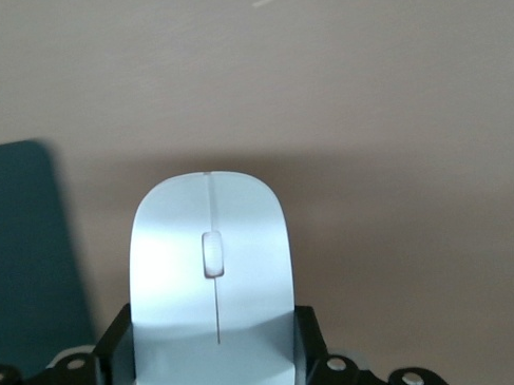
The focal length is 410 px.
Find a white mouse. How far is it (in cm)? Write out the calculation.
Position in the image: (210, 261)
Edges: (130, 295), (292, 295)
Apparent span = 292 - 130 = 162 px
Real span ~ 5.7 cm
Depth = focal length * real span / apparent span = 410 * 5.7 / 162 = 14.4 cm
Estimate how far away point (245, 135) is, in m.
0.225
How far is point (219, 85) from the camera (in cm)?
22.0
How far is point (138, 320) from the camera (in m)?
0.139
